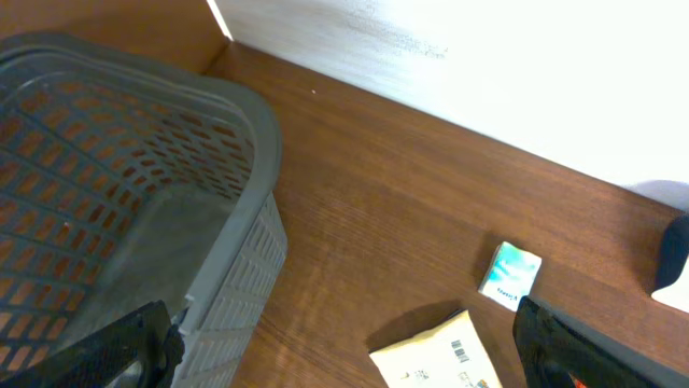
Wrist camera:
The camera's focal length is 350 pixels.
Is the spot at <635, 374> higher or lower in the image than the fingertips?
lower
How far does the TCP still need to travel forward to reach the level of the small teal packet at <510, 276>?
around 29.0 cm
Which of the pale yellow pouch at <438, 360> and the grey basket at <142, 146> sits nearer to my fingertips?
the pale yellow pouch
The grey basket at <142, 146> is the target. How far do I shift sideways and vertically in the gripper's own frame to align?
left: 25.9 cm and down: 6.6 cm
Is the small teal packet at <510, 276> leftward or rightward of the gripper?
right
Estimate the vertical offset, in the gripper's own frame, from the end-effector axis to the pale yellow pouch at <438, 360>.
down: 29.2 cm
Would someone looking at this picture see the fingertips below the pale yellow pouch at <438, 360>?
no
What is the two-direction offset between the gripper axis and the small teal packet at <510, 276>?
right: 21.4 cm and down: 22.2 cm
